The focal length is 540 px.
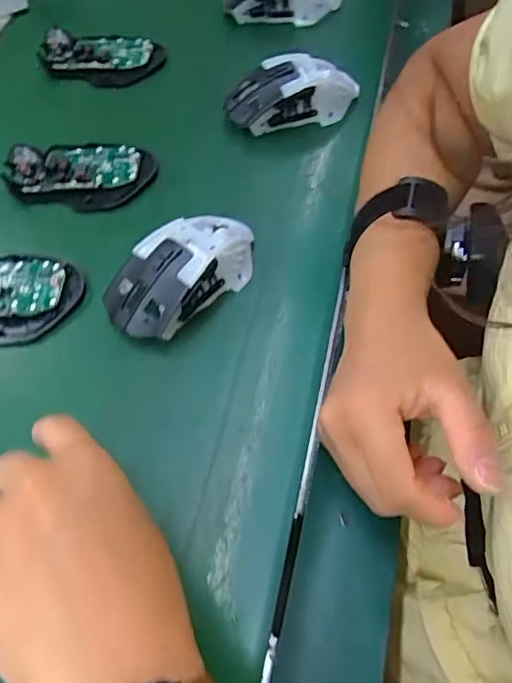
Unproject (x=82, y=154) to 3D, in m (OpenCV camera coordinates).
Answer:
(-0.141, -0.151, 0.452)

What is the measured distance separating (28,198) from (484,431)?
0.376 meters

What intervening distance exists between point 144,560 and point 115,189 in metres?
0.310

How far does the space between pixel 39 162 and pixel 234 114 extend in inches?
6.28

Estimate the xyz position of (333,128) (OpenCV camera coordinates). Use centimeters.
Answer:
(6.7, -18.1, 46.5)

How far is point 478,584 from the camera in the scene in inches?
12.40

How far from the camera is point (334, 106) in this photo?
0.461 metres

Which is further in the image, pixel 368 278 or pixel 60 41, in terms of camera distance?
pixel 60 41

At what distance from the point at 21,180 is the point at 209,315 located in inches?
7.74

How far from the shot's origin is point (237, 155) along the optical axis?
18.16 inches

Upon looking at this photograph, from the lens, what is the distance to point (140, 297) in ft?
1.139

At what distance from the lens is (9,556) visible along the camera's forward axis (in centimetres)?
18.4

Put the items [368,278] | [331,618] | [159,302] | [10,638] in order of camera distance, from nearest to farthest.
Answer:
[10,638]
[331,618]
[368,278]
[159,302]

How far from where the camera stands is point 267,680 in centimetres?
24.7

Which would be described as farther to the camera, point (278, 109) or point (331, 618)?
point (278, 109)

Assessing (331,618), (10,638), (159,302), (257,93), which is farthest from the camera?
(257,93)

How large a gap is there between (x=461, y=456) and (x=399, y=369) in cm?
4.8

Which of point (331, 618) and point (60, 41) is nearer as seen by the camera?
point (331, 618)

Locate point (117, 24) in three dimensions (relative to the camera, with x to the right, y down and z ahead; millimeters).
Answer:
(-203, -466, 828)

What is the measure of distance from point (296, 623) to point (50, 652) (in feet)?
0.425

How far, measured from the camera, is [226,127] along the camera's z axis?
0.465 metres

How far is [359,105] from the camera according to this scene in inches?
18.66

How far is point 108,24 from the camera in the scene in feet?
2.698
